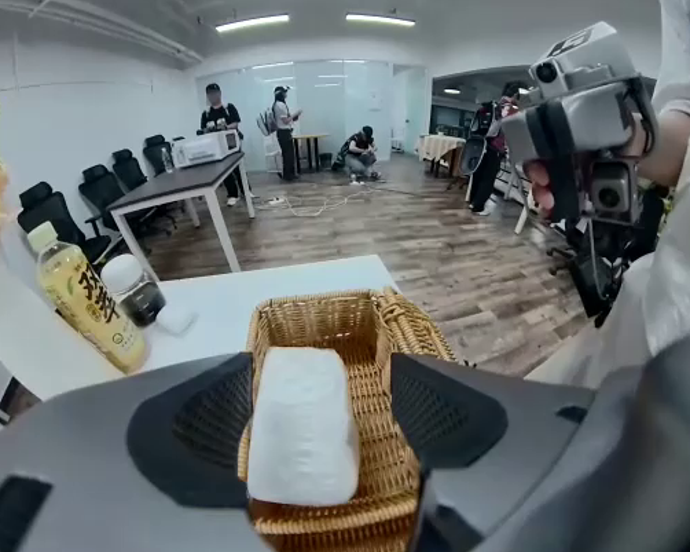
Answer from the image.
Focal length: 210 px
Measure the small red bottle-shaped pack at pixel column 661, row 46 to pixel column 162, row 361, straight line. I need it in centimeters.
no small red bottle-shaped pack in view
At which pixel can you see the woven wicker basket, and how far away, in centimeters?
column 353, row 320, 23.6 cm
